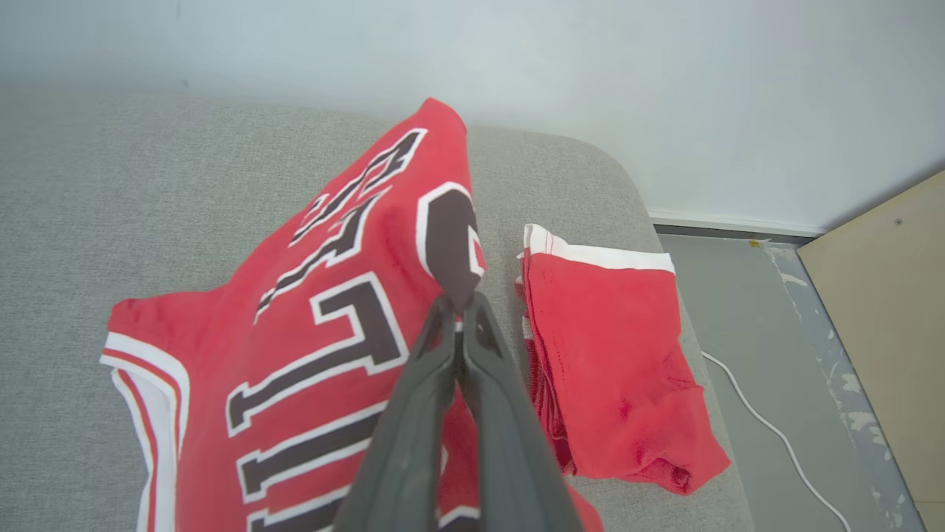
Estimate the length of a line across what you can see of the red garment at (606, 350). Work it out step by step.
True span ≈ 16.2 cm
Endpoints: (576, 245), (645, 481)
Span in pixels = sqrt((645 - 576)^2 + (481 - 245)^2) = 246 px
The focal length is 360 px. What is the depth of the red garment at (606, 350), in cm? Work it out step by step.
Depth = focal length * true span / span in pixels = 360 * 16.2 / 246 = 23.7 cm
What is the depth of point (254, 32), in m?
0.388
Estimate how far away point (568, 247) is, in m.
0.259
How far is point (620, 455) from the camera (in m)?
0.202
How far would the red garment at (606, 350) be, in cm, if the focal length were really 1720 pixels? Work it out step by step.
Depth = focal length * true span / span in pixels = 1720 * 16.2 / 246 = 113.3 cm
